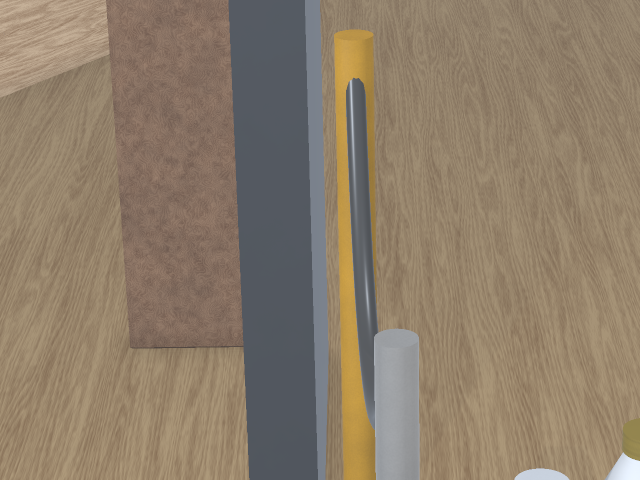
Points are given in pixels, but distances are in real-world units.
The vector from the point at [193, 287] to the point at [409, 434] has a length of 2.38m.
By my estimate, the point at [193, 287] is 3.04m from the camera.
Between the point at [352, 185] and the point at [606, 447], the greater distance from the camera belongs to the point at [606, 447].
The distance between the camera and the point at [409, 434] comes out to 0.67m.
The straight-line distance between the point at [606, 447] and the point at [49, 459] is 0.83m.
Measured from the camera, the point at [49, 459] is 2.74m away.
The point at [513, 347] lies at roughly 3.06m from the camera.
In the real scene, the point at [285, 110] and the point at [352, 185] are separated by 1.20m, point to point.
